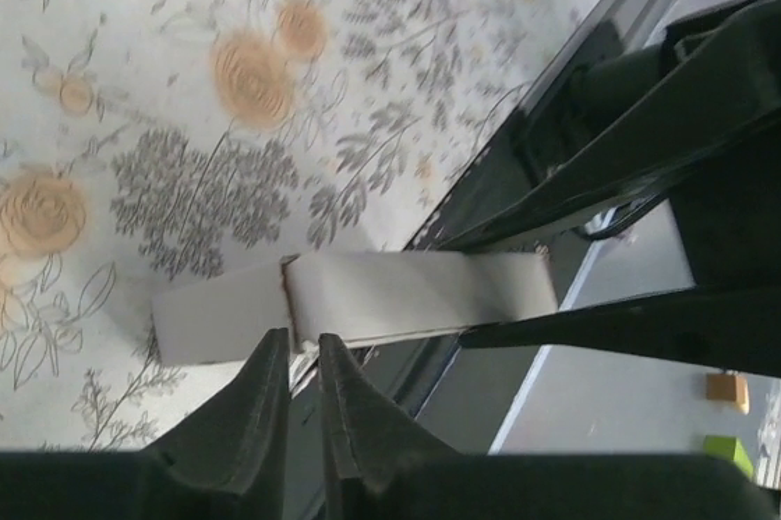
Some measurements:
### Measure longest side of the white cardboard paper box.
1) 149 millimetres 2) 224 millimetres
1

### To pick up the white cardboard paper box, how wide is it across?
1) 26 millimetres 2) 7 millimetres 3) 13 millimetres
1

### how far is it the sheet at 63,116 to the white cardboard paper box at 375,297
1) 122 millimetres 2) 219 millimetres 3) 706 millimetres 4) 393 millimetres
1

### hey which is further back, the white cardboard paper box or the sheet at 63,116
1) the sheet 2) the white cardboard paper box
1

